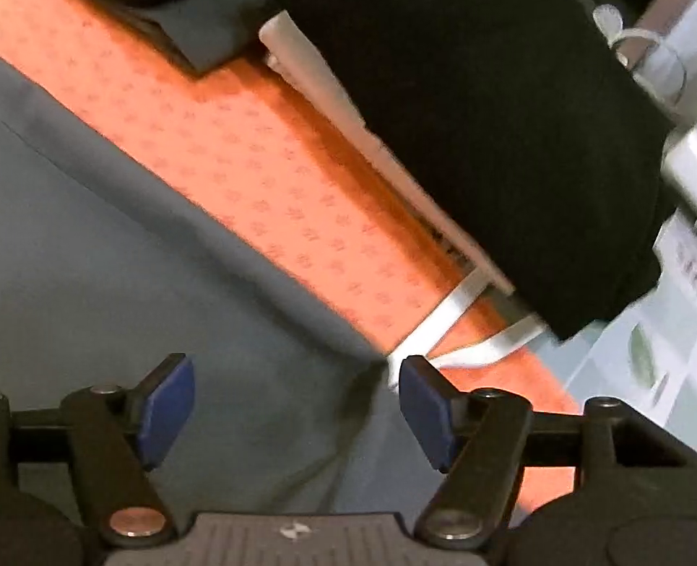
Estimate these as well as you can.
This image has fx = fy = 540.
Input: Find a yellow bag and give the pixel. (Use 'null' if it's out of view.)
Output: null
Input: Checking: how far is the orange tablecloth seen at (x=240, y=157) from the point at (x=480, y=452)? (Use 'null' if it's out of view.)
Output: Around 31 cm.
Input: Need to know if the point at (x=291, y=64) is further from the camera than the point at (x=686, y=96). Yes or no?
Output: No
